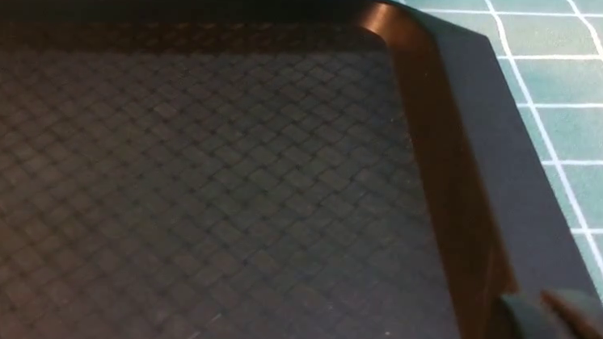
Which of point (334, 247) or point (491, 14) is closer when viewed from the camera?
point (334, 247)

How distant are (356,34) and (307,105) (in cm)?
6.7

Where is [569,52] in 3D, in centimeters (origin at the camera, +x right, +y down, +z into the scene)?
(14.1, -6.2, 39.3)

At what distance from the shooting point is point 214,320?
10.08 inches

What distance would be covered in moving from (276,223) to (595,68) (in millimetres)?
200

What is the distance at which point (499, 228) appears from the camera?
25.6 cm

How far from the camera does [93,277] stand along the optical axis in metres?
0.267

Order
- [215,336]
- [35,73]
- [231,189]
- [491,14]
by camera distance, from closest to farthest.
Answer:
[215,336]
[231,189]
[35,73]
[491,14]

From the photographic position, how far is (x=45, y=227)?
283 mm

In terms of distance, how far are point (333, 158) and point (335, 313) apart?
0.080 metres

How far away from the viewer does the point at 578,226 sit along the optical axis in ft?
0.995

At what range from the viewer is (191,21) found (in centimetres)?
39.1

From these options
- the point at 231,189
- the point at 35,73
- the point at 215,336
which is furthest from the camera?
the point at 35,73

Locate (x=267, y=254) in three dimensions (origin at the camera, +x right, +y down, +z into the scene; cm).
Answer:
(-1.3, 3.2, 27.8)

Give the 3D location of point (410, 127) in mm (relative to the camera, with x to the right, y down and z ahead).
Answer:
(49, -19, 334)

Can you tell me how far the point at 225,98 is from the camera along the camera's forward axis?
346mm

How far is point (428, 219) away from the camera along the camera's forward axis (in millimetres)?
295

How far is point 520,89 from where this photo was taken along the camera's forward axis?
1.205 ft

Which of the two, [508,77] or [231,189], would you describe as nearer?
[231,189]

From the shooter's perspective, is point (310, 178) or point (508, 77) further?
point (508, 77)

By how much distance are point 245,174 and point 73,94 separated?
3.86 inches

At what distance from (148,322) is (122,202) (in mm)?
60

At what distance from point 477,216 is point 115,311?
0.134 metres
